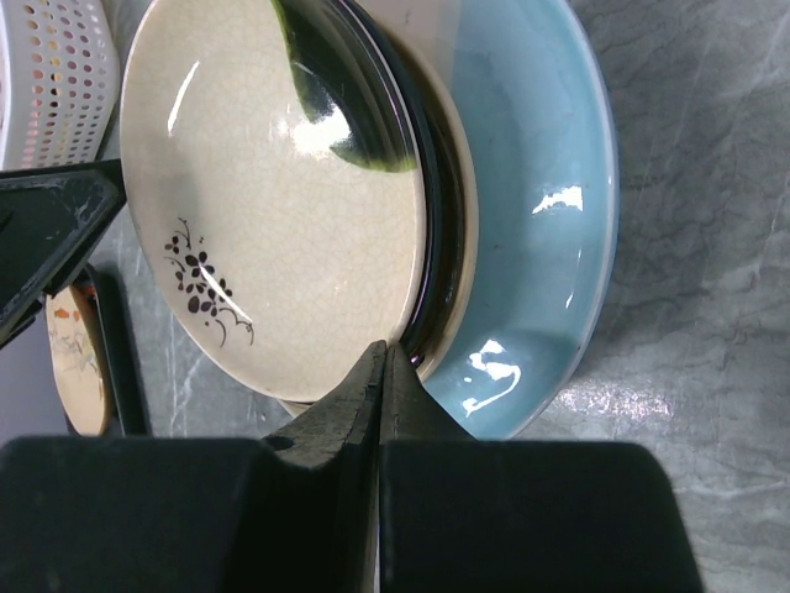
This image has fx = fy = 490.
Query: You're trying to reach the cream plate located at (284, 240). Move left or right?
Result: left
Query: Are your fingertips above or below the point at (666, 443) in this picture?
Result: above
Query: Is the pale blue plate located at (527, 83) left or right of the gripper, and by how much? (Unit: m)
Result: right by 0.041
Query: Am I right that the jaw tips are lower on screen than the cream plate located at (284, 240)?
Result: yes
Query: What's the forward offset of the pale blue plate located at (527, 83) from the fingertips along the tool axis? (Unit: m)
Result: 0.055
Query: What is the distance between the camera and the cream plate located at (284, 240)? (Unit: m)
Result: 0.185
